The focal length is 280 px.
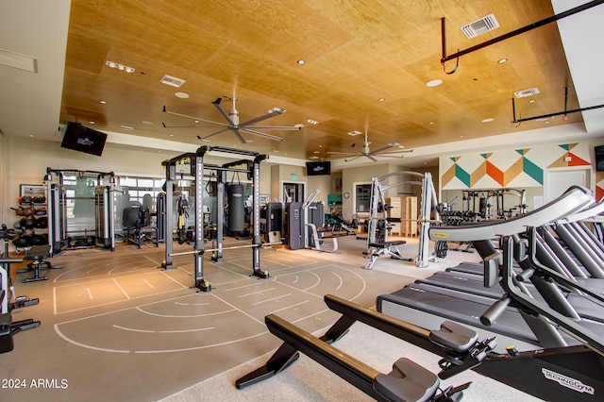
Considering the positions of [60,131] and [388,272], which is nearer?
[388,272]

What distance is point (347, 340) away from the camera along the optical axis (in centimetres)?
263

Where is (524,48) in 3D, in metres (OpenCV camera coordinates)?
(2.99, -2.05, 3.74)

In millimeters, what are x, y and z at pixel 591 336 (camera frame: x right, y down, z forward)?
(1266, 593, 1219)

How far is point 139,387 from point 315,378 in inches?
49.8

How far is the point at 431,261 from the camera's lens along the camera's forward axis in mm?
6266

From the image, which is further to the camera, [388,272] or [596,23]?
[388,272]

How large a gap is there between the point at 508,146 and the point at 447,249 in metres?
4.24

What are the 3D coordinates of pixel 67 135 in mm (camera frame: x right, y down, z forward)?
(-5710, -1597, 6781)

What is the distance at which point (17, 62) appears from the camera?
3.49 m

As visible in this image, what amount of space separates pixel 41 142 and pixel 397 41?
32.1 ft

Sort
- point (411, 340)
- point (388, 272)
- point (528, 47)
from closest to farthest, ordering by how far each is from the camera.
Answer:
point (411, 340) < point (528, 47) < point (388, 272)

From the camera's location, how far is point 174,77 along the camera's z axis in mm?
4617

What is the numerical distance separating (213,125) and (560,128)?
9.42 metres

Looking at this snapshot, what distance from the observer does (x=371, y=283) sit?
452 centimetres

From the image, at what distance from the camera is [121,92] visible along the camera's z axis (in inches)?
205

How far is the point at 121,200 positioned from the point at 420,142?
410 inches

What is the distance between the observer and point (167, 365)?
2.25 m

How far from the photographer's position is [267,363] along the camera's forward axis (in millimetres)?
2150

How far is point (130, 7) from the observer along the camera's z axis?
290cm

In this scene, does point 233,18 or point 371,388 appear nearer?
point 371,388

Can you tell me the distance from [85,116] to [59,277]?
385 centimetres

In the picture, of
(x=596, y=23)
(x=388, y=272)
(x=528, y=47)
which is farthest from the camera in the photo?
(x=388, y=272)
